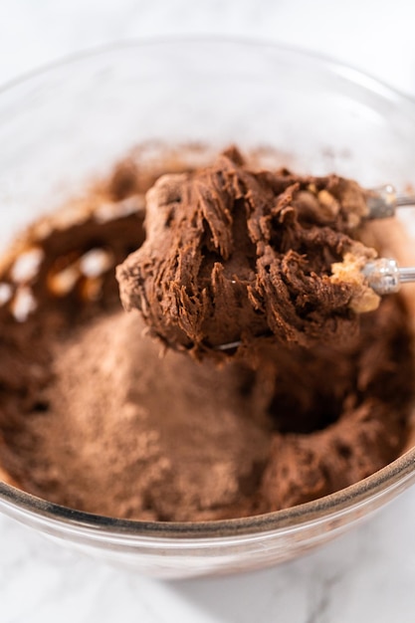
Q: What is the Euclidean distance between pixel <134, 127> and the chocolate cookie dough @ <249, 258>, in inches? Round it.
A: 6in
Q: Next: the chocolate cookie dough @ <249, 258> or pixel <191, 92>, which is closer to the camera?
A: The chocolate cookie dough @ <249, 258>
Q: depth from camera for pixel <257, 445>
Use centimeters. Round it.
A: 58cm
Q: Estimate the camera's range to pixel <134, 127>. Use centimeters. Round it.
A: 63cm
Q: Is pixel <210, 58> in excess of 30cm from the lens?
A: Yes
